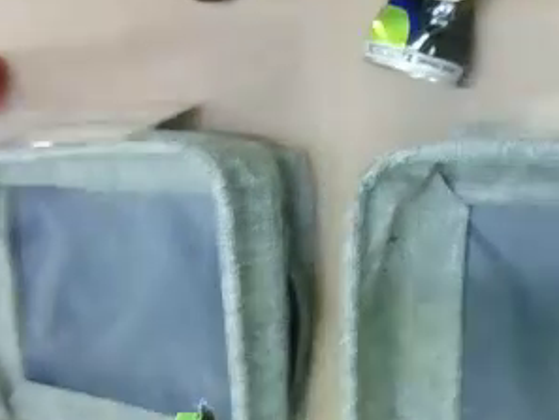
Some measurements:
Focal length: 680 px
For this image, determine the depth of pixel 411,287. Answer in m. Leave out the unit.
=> 0.376
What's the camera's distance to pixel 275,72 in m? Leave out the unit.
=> 0.428
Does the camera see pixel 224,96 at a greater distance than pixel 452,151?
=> Yes
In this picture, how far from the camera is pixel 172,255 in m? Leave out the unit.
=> 0.461
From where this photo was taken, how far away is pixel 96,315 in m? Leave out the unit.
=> 0.496
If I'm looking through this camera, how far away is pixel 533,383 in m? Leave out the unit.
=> 0.357
